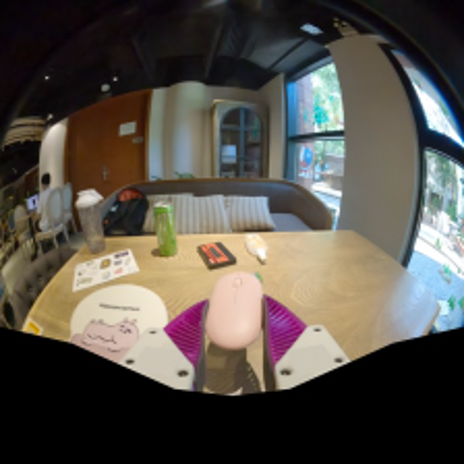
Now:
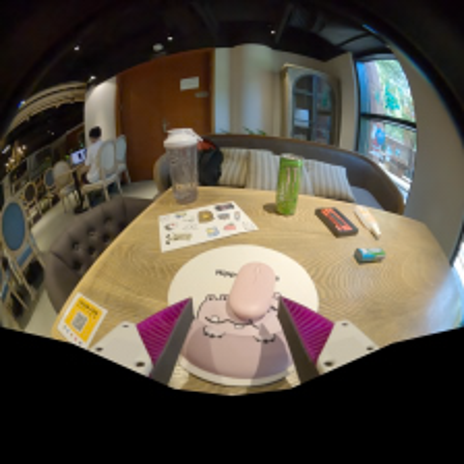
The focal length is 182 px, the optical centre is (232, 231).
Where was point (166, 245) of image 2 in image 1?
[76, 287]
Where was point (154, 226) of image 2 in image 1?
[71, 273]
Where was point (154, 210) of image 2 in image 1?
[75, 259]
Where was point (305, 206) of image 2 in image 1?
[191, 244]
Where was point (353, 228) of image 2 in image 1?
[230, 259]
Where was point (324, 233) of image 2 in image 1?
[198, 267]
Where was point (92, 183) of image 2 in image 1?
[43, 231]
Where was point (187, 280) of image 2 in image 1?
[82, 310]
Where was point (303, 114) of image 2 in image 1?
[230, 150]
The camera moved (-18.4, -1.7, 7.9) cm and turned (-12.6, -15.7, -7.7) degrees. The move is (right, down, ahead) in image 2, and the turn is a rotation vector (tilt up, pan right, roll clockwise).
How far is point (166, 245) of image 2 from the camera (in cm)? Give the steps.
Match in image 1: (76, 287)
Lens distortion: too large to triangulate
Depth ≈ 36.7 cm
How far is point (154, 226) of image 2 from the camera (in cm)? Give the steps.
Match in image 1: (71, 273)
Lens distortion: too large to triangulate
Depth ≈ 42.7 cm
